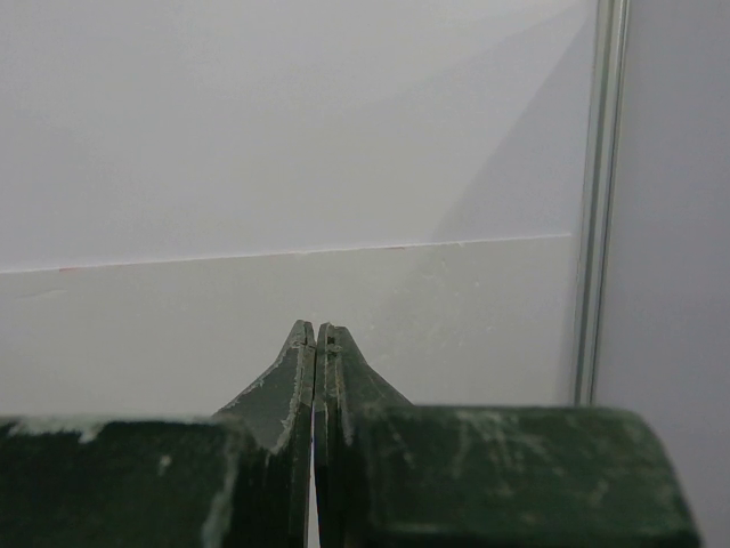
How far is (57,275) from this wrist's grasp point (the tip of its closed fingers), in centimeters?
24.5

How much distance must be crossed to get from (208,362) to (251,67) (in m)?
0.23

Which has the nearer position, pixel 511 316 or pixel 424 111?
pixel 424 111

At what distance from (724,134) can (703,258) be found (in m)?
0.16

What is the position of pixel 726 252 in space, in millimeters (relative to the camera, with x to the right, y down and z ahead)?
(463, -27, 659)

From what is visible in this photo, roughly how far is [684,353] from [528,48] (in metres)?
0.46

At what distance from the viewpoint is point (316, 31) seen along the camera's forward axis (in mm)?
417

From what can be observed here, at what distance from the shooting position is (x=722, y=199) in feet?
2.16

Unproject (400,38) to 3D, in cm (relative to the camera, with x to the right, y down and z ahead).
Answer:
(3.5, -23.0, 48.4)

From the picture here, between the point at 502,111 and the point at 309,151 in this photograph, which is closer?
the point at 309,151

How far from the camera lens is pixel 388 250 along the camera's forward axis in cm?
50.2

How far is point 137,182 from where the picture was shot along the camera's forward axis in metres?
0.34

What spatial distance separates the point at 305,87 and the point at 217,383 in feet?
0.84

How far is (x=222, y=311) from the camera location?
385 millimetres

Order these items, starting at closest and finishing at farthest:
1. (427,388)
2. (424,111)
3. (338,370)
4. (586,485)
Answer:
1. (586,485)
2. (338,370)
3. (424,111)
4. (427,388)

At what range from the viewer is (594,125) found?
746mm

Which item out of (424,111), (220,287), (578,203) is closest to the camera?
(220,287)

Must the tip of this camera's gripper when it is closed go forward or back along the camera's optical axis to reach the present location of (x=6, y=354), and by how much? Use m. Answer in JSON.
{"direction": "forward", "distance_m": 0.142}

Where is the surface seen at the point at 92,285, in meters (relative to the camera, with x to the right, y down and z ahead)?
(-0.184, 0.008, 0.321)

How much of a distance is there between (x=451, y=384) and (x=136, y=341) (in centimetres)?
37.0

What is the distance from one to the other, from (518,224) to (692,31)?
343 mm

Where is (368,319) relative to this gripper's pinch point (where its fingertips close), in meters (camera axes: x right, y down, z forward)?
(0.016, 0.026, 0.343)

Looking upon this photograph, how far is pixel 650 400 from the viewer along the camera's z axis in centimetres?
73.4

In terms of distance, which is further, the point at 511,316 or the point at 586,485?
the point at 511,316

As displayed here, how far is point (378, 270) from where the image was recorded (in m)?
0.49

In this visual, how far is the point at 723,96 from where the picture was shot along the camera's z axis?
25.59 inches

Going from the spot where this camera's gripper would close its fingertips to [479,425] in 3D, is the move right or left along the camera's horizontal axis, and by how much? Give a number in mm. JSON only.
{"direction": "right", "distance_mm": 21}
